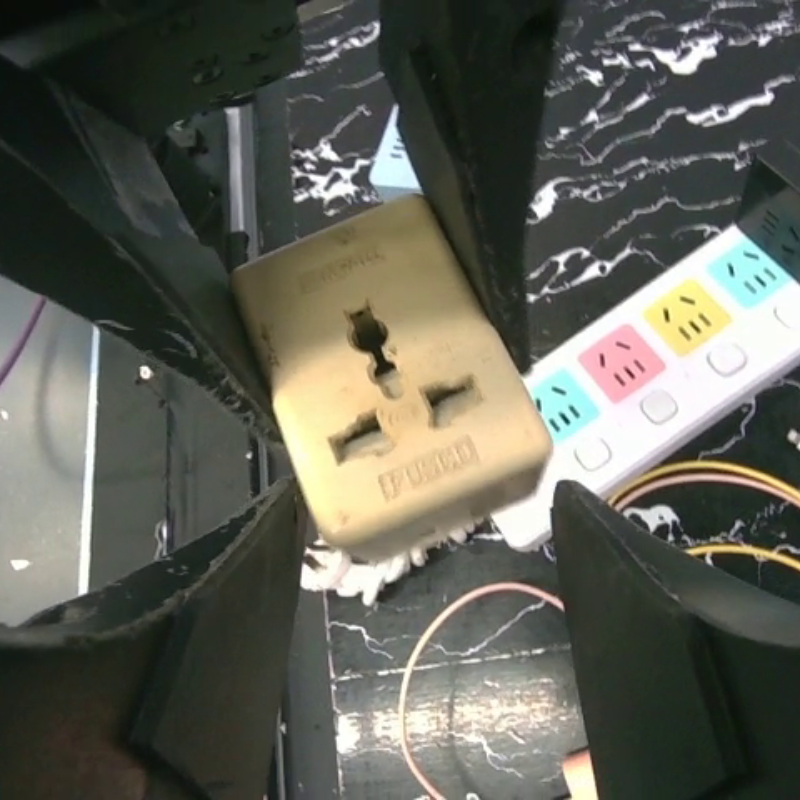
Placing cropped thumbnails of the white power strip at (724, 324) and the beige travel adapter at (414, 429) side by side in their original left-to-right order, which would be at the left end, the white power strip or the beige travel adapter?
The beige travel adapter.
If you average the pixel positions of the white power strip and the beige travel adapter, is the result to the left or right of the white power strip?
Left.
In a depth map where nearer surfaces are rendered brighter, which of the white power strip or the beige travel adapter would appear darker?
The white power strip.
Advising a photographer using on-camera flash on two matching objects: which risks being overexposed, the beige travel adapter or the white power strip?
The beige travel adapter.
